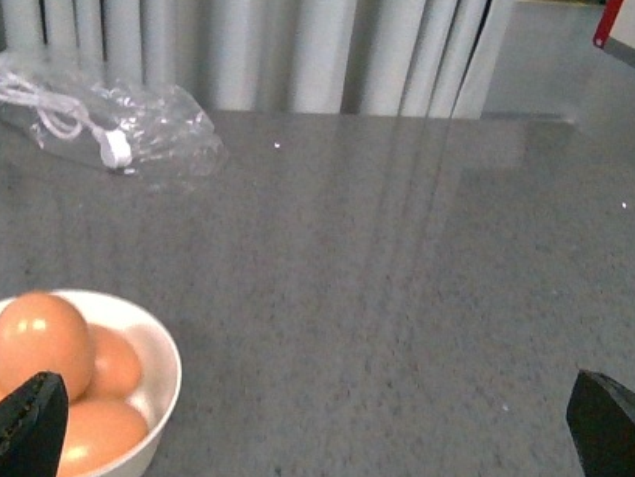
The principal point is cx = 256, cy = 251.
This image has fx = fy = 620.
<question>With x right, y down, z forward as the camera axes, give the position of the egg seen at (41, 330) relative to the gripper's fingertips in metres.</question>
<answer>(-0.098, 0.010, 0.156)</answer>
